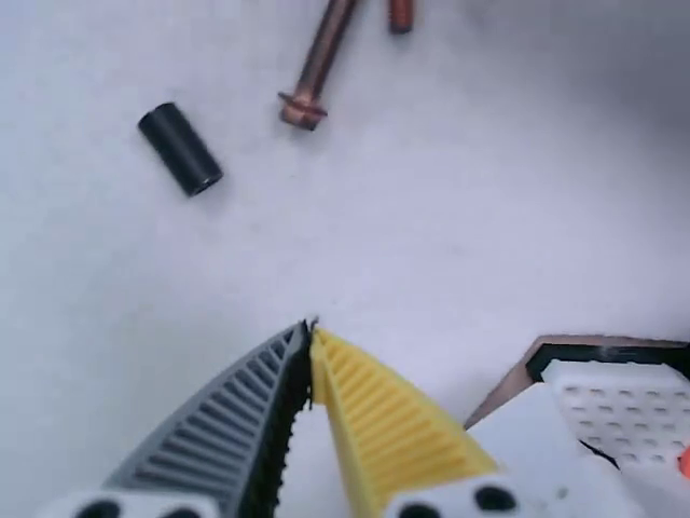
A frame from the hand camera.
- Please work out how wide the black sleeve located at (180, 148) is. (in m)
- 0.018 m
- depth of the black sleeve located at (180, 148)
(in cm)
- 19.4 cm
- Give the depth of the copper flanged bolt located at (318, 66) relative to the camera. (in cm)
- 18.2 cm
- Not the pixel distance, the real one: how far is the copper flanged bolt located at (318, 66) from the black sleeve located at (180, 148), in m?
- 0.063 m
